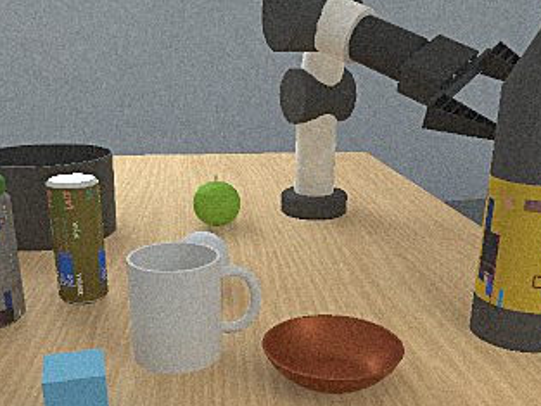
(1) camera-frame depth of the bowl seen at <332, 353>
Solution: ~545 mm.
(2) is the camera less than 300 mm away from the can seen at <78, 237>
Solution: No.
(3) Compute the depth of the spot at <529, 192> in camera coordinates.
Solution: ~530 mm.
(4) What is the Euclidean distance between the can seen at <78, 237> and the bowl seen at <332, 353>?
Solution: ~288 mm.
